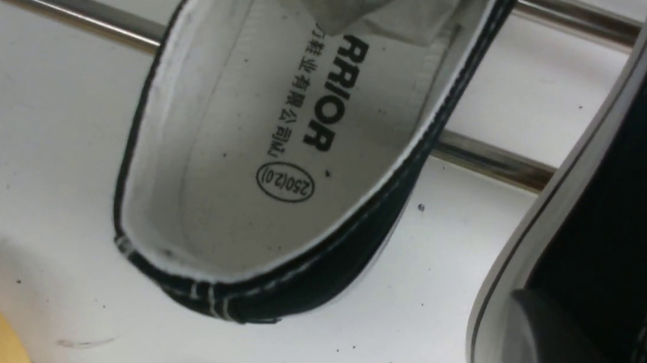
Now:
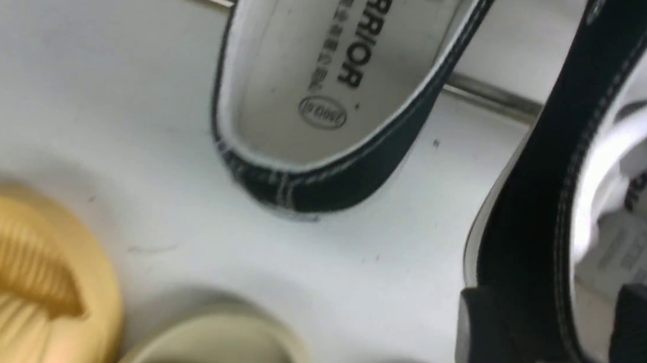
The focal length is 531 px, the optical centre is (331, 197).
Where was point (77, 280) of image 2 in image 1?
out of view
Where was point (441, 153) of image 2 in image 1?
[429, 220]
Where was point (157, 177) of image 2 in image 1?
[95, 254]
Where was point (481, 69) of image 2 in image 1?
[472, 123]
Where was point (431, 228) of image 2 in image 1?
[421, 311]
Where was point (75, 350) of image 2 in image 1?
out of view
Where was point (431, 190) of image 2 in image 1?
[419, 265]
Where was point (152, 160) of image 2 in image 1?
[91, 234]
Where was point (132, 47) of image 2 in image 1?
[74, 105]
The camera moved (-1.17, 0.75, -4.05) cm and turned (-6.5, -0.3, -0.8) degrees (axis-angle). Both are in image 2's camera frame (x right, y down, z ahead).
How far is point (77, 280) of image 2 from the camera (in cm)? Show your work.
Match in image 1: out of view, so can't triangulate
Depth by eye ≈ 24.6 cm
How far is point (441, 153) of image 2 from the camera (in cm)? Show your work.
Match in image 1: (429, 220)
Lens distortion: small
Corrected for the turn = (429, 220) rotated by (6.5, 0.3, 0.8) degrees = (432, 161)
Parallax in x = 432 - 441 = -9 px, too small to triangulate
Depth by eye ≈ 27.2 cm
